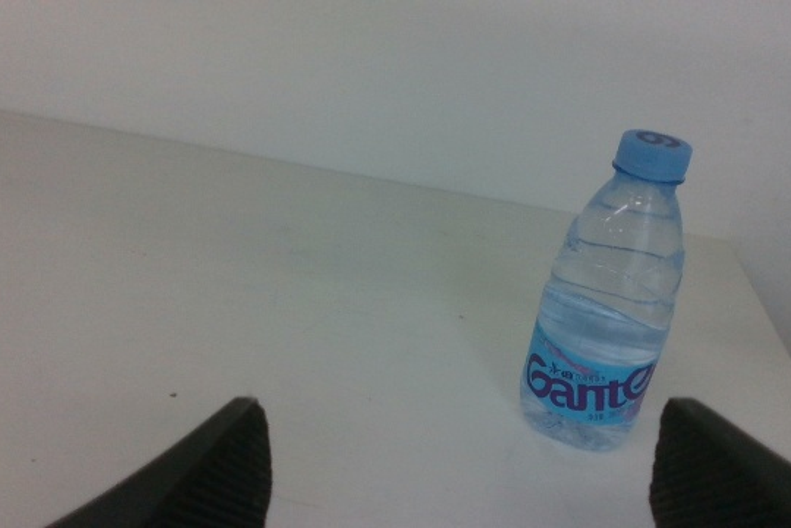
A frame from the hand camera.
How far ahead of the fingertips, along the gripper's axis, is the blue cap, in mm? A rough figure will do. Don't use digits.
One hundred eighty-seven millimetres.
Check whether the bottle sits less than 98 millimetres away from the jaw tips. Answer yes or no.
No.
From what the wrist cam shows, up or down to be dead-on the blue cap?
Up.
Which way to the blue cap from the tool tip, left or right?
Right.
